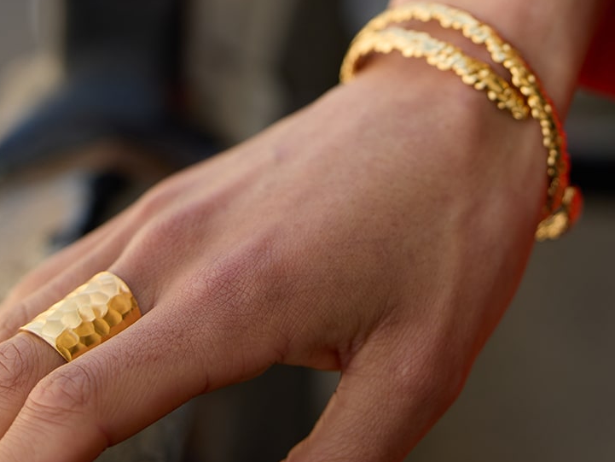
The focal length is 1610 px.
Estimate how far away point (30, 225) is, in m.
0.41
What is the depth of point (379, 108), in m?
0.34
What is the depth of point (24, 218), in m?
0.41
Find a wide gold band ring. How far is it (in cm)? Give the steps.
Position in the image: (86, 316)
Opposite edges: (41, 338), (131, 294)
Size in pixels = sqrt((131 - 41)^2 + (338 - 294)^2) = 100 px
Real size: about 2.0 cm
Distance from the camera = focal length * real size / size in pixels = 1610 * 2.0 / 100 = 32.2 cm
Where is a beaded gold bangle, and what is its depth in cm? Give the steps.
Position in the image: (478, 79)
Opposite edges: (393, 8), (581, 197)
Size in pixels = sqrt((581 - 393)^2 + (197 - 8)^2) = 267 px
Real size: about 5.8 cm
Distance from the camera = focal length * real size / size in pixels = 1610 * 5.8 / 267 = 35.0 cm
